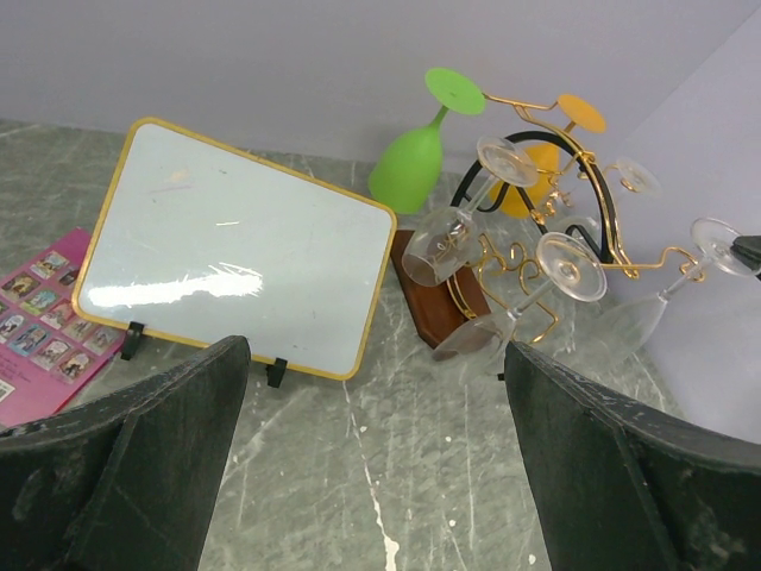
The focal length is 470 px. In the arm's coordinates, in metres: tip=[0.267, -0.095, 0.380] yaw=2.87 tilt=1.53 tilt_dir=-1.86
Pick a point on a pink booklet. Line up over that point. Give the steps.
Pink booklet: at (54, 350)
Spot straight below the gripper: (216, 537)
Offset right in the picture ≈ -0.185 m
Offset up in the picture ≈ 0.145 m
Picture right, in the arm's axes = (cos(yaw), sin(yaw)) = (cos(2.87), sin(2.87)) = (-0.963, 0.268)
Picture up, in the arm's axes = (-sin(yaw), cos(yaw)) = (-0.268, -0.963)
Move = offset right × picture right + offset up × picture up = -0.185 × (-0.963, 0.268) + 0.145 × (-0.268, -0.963) = (0.139, -0.189) m
Goal = tip + move = (0.267, -0.095) + (0.139, -0.189) = (0.406, -0.284) m
Distance to move = √(0.139² + (-0.189)²) = 0.235 m
Already lined up (within 0.02 m)? 0.235 ≥ 0.02, so no
